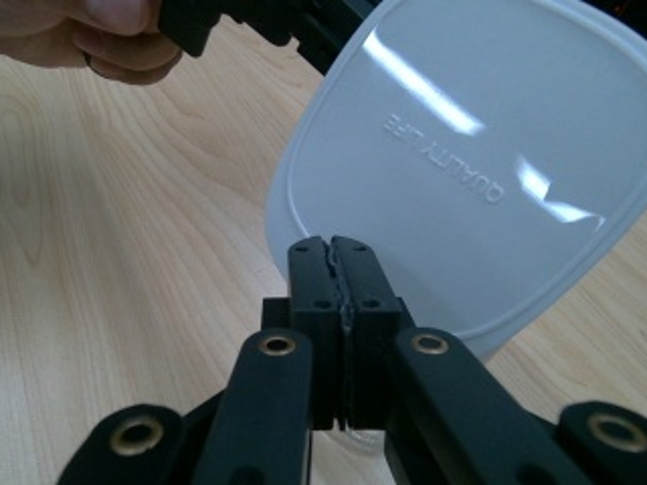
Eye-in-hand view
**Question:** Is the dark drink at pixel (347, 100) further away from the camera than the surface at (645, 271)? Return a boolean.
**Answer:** Dark drink not visible.

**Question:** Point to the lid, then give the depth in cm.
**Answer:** (488, 152), 9.8 cm

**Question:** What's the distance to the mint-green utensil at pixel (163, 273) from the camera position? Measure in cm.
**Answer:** Not found.

